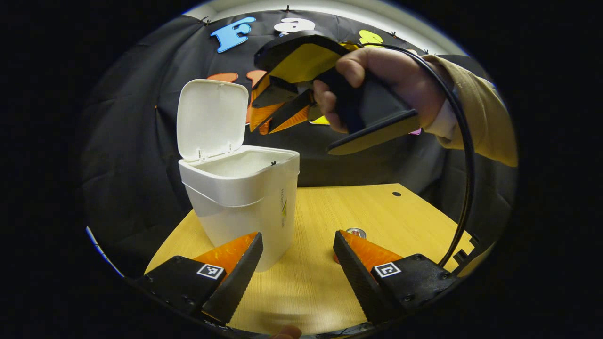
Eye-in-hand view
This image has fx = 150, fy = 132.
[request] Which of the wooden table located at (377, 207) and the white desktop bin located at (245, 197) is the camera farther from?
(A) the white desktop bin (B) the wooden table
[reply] B
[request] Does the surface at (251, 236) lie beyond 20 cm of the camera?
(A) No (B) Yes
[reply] A
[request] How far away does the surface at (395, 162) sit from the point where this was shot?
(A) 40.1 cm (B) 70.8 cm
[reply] B
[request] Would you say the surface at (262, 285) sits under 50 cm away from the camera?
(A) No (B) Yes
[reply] B
